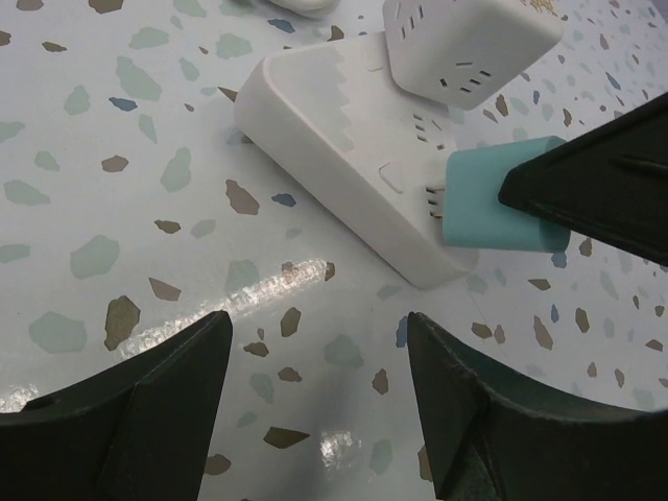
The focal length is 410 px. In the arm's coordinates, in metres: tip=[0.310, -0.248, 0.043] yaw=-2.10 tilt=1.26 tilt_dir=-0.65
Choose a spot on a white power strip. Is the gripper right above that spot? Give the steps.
White power strip: at (362, 143)
Going straight down, the gripper lands at: (291, 338)
Gap right in the picture ≈ 0.016 m
Gap up in the picture ≈ 0.078 m
Picture right, in the arm's axes = (cos(yaw), sin(yaw)) = (cos(-2.10), sin(-2.10)) = (-0.505, -0.863)
Picture up, in the arm's axes = (-sin(yaw), cos(yaw)) = (0.863, -0.505)
Move = gap right * picture right + gap up * picture up = 0.016 * (-0.505, -0.863) + 0.078 * (0.863, -0.505) = (0.059, -0.053) m
Goal = tip + move = (0.310, -0.248) + (0.059, -0.053) = (0.369, -0.301) m
Distance to move = sqrt(0.059^2 + (-0.053)^2) = 0.079 m
Lined up (within 0.02 m)? 0.079 >= 0.02, so no
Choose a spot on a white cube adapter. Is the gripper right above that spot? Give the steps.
White cube adapter: at (455, 49)
Going straight down, the gripper lands at: (291, 338)
Gap right in the picture ≈ 0.045 m
Gap up in the picture ≈ 0.111 m
Picture right, in the arm's axes = (cos(yaw), sin(yaw)) = (cos(-2.10), sin(-2.10)) = (-0.505, -0.863)
Picture up, in the arm's axes = (-sin(yaw), cos(yaw)) = (0.863, -0.505)
Move = gap right * picture right + gap up * picture up = 0.045 * (-0.505, -0.863) + 0.111 * (0.863, -0.505) = (0.073, -0.095) m
Goal = tip + move = (0.310, -0.248) + (0.073, -0.095) = (0.383, -0.343) m
Distance to move = sqrt(0.073^2 + (-0.095)^2) = 0.120 m
Lined up (within 0.02 m)? 0.120 >= 0.02, so no
